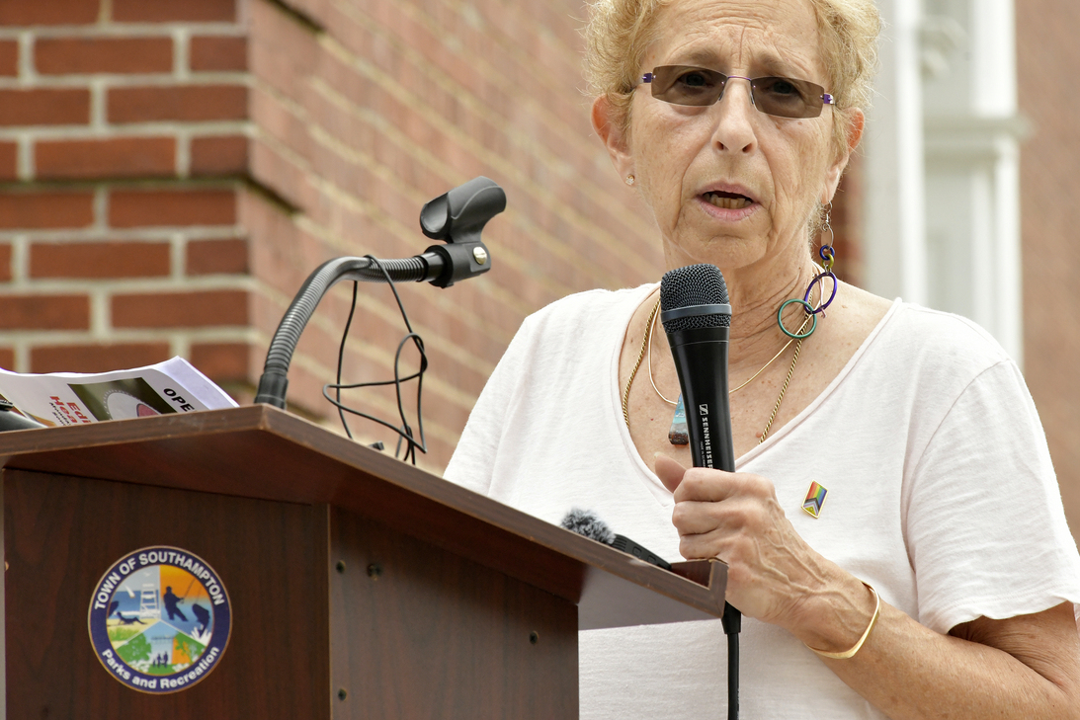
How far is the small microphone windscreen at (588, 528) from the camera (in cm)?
434.0
